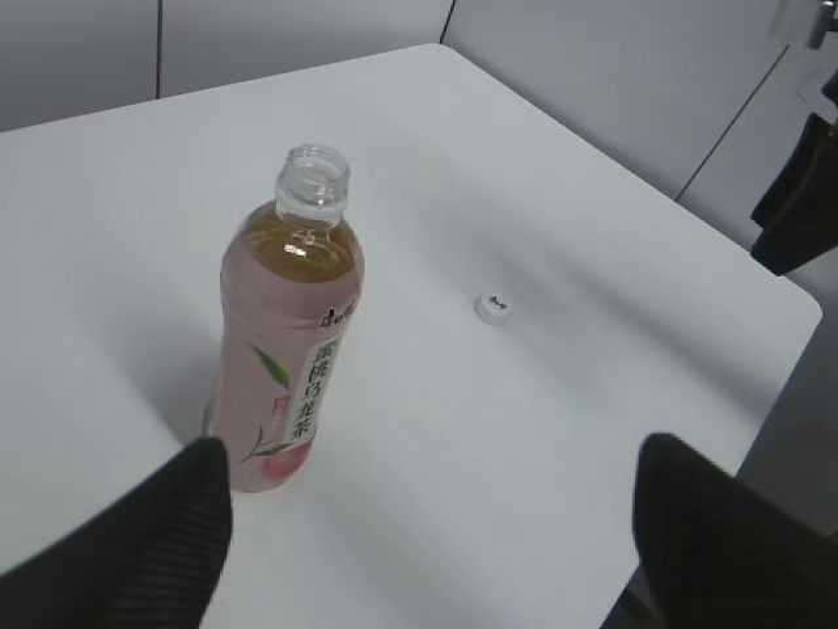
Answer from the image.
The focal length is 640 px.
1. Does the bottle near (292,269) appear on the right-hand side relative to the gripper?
no
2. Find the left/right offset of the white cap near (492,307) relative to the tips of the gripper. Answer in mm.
Looks like 57 millimetres right.
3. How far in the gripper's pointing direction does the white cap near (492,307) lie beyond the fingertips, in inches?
Still 15.9 inches.
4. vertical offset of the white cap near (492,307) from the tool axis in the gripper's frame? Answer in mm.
Move 131 millimetres down.
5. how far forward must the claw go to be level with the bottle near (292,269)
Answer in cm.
I'd say 15.3 centimetres.
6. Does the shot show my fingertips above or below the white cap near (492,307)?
In the shot, the fingertips are below the white cap near (492,307).
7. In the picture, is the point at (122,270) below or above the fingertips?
The point at (122,270) appears above the fingertips in the picture.
